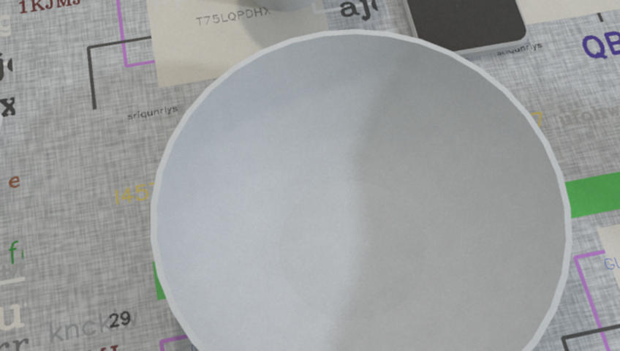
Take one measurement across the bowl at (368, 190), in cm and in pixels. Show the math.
Physical size ≈ 19.3 cm
Edge pixels: (153, 190), (566, 190)
Size in pixels = 566 - 153 = 413 px
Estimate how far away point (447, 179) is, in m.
0.403
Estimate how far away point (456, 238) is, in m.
0.395
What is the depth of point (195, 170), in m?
0.372
